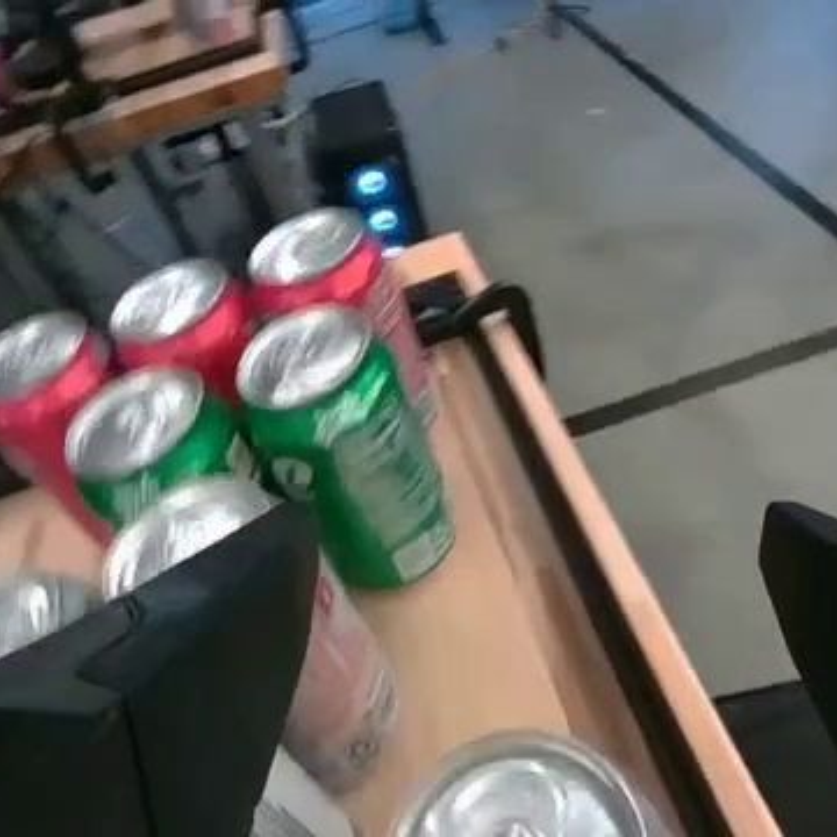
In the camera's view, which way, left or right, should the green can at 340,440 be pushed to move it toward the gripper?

right

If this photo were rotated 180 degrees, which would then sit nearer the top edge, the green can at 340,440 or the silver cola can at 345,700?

the silver cola can

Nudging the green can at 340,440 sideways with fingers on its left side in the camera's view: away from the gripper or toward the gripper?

toward the gripper

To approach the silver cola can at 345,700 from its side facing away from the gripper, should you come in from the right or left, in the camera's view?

left

